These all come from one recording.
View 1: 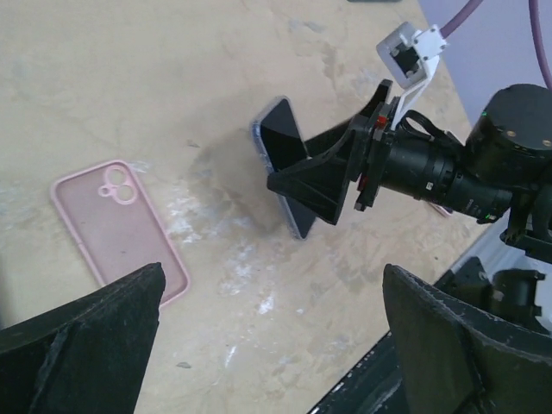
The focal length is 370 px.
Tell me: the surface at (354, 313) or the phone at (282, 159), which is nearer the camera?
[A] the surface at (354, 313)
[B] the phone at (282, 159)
B

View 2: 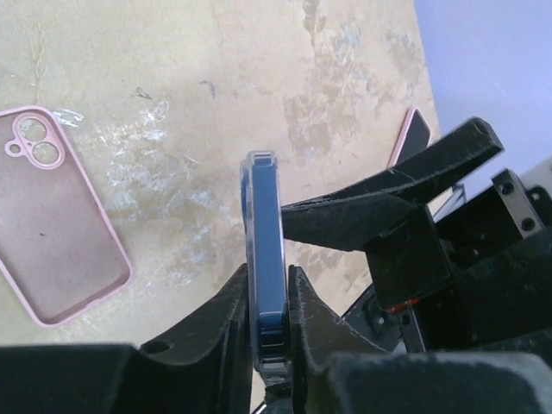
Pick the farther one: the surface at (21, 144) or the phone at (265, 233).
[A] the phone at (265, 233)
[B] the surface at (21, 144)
B

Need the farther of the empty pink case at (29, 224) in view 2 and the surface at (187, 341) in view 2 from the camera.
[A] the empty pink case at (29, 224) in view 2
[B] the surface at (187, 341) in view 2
A

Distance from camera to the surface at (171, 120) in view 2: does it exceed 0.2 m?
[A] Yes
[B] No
A

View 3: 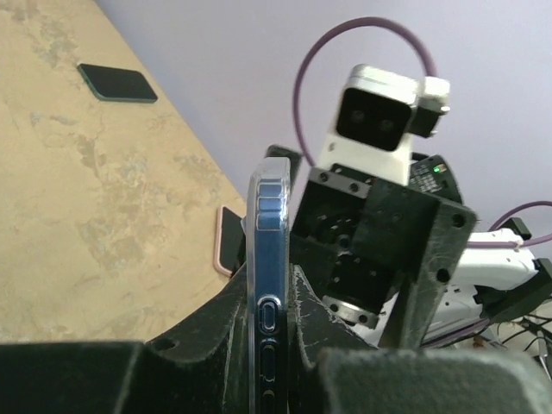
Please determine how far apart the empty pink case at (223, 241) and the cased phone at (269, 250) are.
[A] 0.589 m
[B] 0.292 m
A

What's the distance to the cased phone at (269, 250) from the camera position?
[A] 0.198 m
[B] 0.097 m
B

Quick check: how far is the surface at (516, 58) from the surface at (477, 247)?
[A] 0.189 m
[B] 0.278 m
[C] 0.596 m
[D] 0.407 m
D

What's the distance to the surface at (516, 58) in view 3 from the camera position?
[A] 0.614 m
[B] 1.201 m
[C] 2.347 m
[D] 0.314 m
A

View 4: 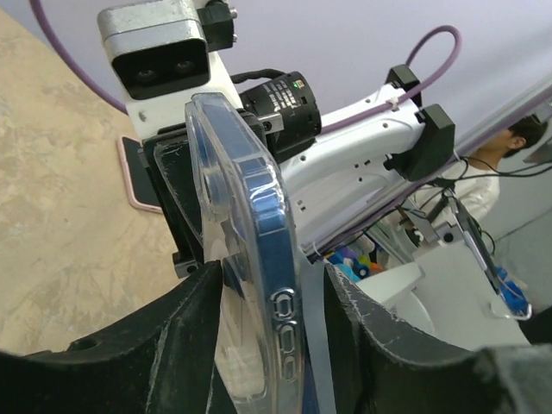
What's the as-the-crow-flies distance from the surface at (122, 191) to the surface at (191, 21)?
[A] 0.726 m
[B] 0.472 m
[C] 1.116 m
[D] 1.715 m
B

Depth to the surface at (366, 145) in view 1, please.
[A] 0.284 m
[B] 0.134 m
A

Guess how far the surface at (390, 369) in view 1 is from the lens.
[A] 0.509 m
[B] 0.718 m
A

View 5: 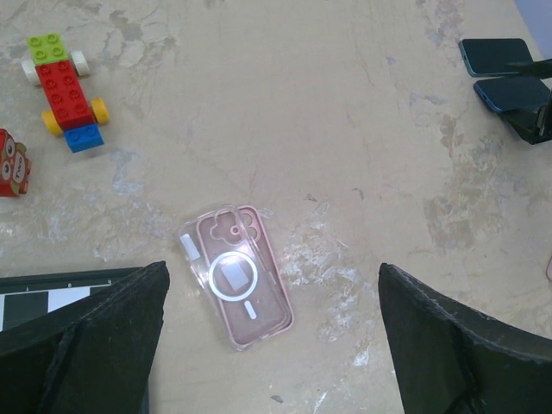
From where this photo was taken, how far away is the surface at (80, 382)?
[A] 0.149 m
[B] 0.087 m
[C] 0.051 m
B

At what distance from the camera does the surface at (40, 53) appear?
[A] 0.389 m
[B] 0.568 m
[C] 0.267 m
A

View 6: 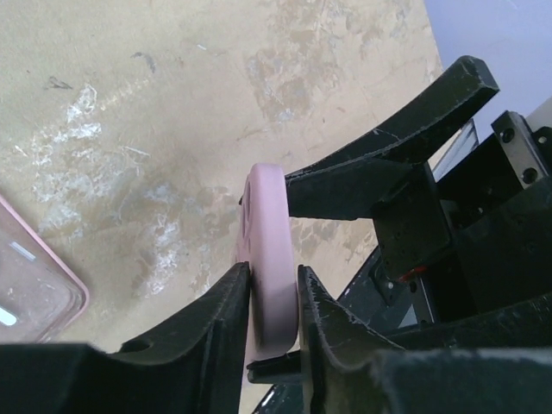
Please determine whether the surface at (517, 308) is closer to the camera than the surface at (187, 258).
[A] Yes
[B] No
A

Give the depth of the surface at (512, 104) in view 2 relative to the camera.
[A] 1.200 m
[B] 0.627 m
B

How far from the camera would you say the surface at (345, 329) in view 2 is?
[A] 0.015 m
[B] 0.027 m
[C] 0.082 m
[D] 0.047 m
C

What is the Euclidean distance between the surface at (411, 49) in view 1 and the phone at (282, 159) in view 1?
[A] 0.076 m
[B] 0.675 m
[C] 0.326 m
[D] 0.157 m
D

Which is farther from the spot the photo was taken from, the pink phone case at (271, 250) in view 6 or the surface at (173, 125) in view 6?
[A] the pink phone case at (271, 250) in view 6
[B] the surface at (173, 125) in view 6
B

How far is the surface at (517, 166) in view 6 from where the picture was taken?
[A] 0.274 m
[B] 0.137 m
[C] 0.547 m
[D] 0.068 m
B

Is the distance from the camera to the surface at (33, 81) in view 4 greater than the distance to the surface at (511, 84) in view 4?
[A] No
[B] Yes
A

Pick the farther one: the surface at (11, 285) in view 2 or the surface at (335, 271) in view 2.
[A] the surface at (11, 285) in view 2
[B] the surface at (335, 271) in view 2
B

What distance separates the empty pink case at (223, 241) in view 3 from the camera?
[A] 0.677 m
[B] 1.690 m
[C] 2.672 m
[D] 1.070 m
A

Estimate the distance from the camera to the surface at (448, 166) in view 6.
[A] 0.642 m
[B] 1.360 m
A

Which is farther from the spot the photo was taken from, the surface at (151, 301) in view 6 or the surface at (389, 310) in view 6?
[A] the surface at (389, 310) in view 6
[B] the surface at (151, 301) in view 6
A

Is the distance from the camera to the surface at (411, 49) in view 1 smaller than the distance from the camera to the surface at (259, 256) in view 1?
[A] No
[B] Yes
B

